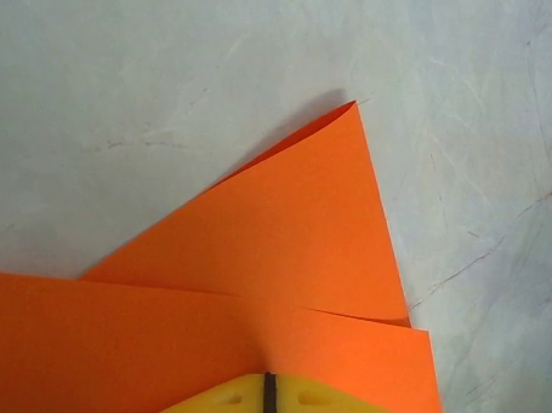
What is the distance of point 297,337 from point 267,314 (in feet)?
0.035

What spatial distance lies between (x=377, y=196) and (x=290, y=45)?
3.8 centimetres

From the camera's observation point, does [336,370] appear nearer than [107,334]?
No

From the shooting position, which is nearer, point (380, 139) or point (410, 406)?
point (380, 139)

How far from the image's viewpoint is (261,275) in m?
0.087

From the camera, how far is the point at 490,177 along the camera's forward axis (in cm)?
13.7

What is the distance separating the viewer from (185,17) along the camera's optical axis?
0.069 meters

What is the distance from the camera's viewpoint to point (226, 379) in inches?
3.34

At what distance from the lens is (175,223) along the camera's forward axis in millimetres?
74

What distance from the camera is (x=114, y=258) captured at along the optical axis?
6.8cm

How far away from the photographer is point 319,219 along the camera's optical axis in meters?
0.094

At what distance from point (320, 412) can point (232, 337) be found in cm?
2.0

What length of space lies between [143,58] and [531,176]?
5.30 inches

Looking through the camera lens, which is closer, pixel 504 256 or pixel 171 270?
pixel 171 270

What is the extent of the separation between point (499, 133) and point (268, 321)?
90 millimetres

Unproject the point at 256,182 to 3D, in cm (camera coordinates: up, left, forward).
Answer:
(0.4, 0.3, 8.2)

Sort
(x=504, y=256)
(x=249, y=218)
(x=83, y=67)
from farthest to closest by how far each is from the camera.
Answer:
(x=504, y=256), (x=249, y=218), (x=83, y=67)

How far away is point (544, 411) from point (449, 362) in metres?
0.107

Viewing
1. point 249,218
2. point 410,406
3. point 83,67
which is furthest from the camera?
point 410,406

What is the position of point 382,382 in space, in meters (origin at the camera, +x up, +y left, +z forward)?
(-0.044, -0.026, 0.117)

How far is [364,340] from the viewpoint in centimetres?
11.0

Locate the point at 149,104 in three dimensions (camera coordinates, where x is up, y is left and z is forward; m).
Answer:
(0.015, 0.018, 0.068)

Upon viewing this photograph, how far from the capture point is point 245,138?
8.0cm
